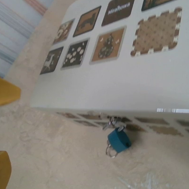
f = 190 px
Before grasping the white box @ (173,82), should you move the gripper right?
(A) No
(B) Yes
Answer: B
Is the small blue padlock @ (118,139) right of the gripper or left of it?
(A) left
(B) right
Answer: B
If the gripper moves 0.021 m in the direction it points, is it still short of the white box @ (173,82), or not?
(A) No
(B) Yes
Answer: B
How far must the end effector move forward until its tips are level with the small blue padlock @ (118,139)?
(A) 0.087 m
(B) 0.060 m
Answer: A
